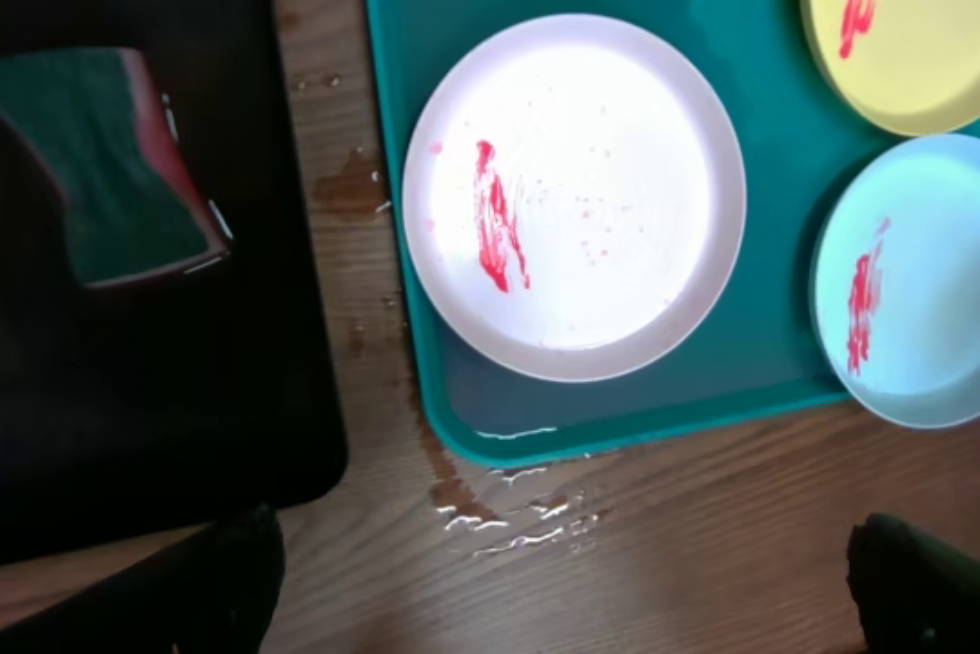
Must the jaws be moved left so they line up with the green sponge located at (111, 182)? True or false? true
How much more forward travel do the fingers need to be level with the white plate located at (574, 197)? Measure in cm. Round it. roughly 25 centimeters
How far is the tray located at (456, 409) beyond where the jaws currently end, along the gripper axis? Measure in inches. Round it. roughly 8 inches
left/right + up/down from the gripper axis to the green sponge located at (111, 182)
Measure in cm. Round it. 19 centimeters to the left, 2 centimeters up
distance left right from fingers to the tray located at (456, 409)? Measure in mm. 62 millimeters to the left
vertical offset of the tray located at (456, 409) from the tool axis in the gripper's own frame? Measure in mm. 112 millimeters down
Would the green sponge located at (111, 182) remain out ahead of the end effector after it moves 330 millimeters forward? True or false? false
